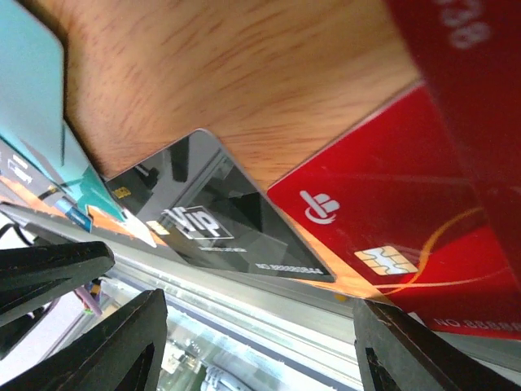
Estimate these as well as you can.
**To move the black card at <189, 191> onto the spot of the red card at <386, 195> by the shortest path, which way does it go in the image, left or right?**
right

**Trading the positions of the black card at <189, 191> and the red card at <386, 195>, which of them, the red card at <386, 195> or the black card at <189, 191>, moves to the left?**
the red card

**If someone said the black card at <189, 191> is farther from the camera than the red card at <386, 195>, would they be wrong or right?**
right

